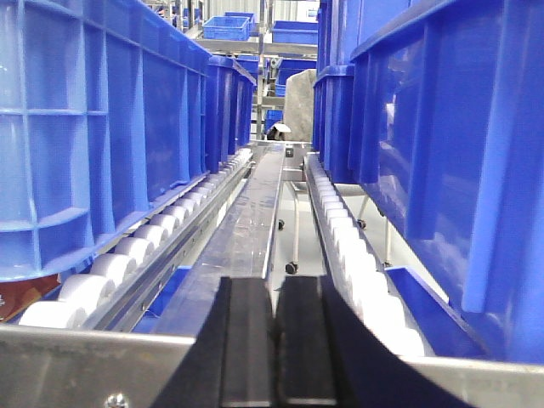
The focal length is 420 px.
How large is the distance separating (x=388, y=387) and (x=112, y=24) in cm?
29.5

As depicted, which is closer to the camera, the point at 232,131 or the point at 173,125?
the point at 173,125

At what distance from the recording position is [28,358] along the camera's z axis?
0.581ft

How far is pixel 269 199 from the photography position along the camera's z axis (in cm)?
46.0

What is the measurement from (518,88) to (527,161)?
0.102 feet

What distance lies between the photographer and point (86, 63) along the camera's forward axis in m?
0.26

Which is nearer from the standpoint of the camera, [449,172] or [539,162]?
[539,162]

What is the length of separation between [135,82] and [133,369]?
241 mm

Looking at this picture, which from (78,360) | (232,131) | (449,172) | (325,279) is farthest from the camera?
(232,131)

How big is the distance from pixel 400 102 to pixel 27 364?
308mm

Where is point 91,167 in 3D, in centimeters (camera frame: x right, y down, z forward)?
(-11.8, -1.6, 27.8)

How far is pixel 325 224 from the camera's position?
0.44 meters

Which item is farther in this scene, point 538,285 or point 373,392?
point 538,285

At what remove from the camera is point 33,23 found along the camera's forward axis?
0.22 meters

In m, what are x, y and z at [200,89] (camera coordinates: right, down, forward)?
(-0.098, -0.141, 0.583)

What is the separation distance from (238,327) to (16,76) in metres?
0.20

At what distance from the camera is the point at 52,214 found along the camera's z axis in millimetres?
250

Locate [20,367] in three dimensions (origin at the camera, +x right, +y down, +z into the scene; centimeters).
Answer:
(-10.4, 7.4, 17.6)

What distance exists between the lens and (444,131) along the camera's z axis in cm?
25.2

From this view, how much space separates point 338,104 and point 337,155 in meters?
0.08

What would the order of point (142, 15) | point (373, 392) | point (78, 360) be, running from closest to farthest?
point (373, 392) → point (78, 360) → point (142, 15)

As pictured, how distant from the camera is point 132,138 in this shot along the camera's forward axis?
13.81 inches

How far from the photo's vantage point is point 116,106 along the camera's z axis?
0.31 metres
